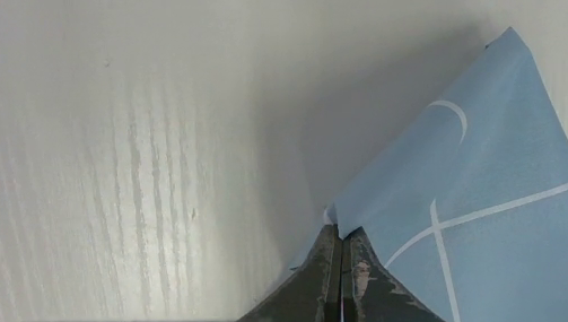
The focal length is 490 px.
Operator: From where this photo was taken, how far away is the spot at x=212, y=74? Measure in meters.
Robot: 0.192
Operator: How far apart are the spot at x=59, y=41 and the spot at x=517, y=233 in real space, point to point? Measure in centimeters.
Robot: 20.4
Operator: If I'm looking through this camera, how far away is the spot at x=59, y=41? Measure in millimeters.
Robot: 186
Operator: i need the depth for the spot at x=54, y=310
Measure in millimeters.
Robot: 204
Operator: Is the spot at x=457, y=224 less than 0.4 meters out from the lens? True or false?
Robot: true
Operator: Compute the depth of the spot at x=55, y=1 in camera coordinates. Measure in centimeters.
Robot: 18.4
